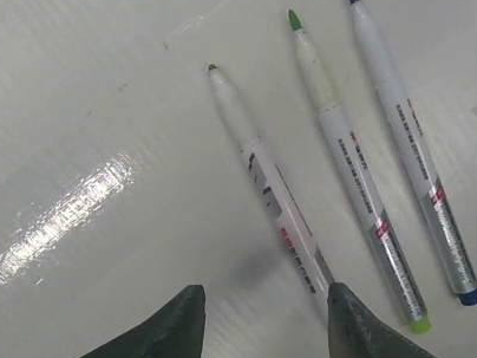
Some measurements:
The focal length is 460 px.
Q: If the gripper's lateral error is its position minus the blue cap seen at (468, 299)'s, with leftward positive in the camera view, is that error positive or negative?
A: positive
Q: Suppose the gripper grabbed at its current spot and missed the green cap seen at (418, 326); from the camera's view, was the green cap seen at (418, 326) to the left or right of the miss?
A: right
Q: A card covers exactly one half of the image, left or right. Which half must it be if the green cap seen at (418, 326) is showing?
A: left
